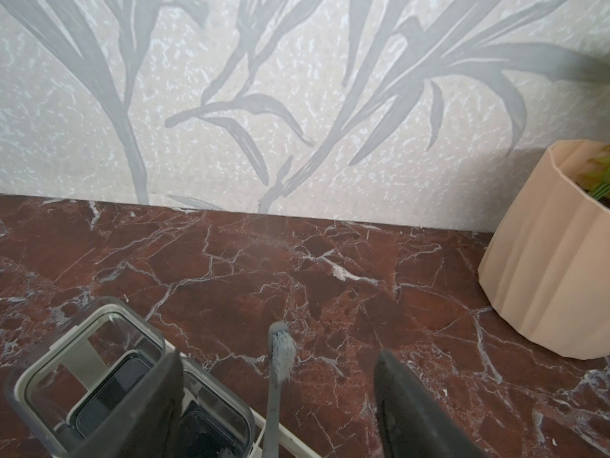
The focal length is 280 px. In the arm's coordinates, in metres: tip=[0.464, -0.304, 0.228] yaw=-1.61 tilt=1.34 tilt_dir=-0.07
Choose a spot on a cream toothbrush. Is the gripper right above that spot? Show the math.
Cream toothbrush: at (280, 341)
Where the gripper would land: (255, 447)
Offset right in the image ≈ 0.006 m
Offset up in the image ≈ 0.024 m
Image right, in the arm's axes = (cos(yaw), sin(yaw)) = (cos(-1.61), sin(-1.61)) = (-0.039, -0.999)
Image up, in the arm's axes = (-sin(yaw), cos(yaw)) = (0.999, -0.039)
Move = offset right · image right + offset up · image up = 0.006 · (-0.039, -0.999) + 0.024 · (0.999, -0.039) = (0.024, -0.007) m
Goal = tip + move = (0.464, -0.304) + (0.024, -0.007) = (0.488, -0.311) m
Length of the move = √(0.024² + (-0.007)²) = 0.025 m
Lined up (within 0.02 m)? 0.025 ≥ 0.02, so no
